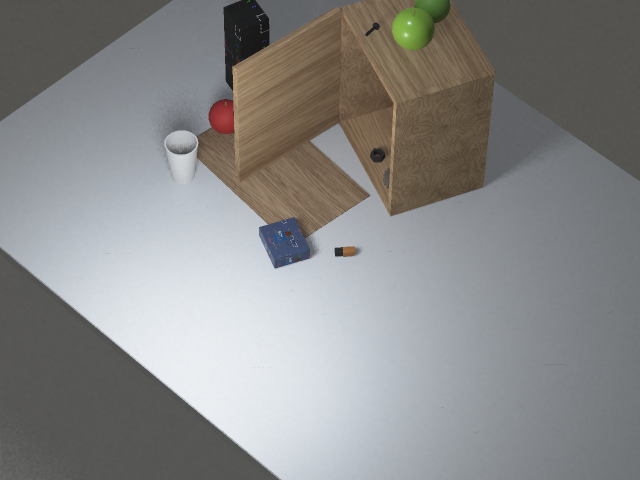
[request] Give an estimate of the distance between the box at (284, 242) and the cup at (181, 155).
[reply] about 1 ft
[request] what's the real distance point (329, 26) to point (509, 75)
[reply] about 5 ft
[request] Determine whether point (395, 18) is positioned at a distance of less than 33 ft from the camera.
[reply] yes
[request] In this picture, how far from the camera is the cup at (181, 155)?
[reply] about 15 ft
